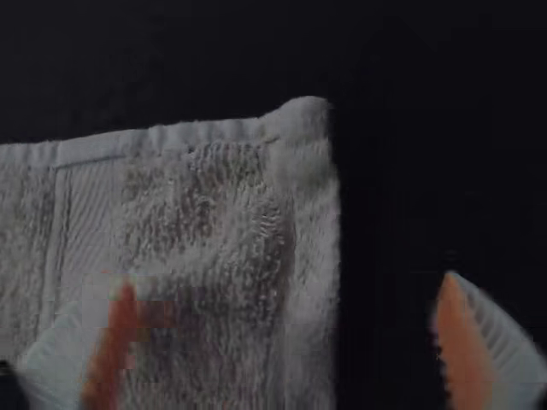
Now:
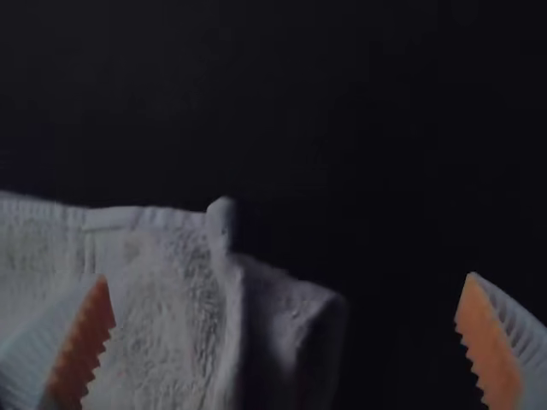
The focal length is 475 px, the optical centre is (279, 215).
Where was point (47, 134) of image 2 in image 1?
out of view
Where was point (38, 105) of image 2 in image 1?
out of view
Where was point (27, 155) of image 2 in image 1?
out of view
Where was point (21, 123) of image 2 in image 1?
out of view
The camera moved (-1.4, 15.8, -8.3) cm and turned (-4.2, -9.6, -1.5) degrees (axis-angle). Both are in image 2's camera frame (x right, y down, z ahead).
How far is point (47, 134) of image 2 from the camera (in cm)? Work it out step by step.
Same point in image 1: out of view, so can't triangulate
Estimated depth ≈ 23.6 cm
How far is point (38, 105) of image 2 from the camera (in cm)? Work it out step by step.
Same point in image 1: out of view, so can't triangulate
Estimated depth ≈ 24.5 cm
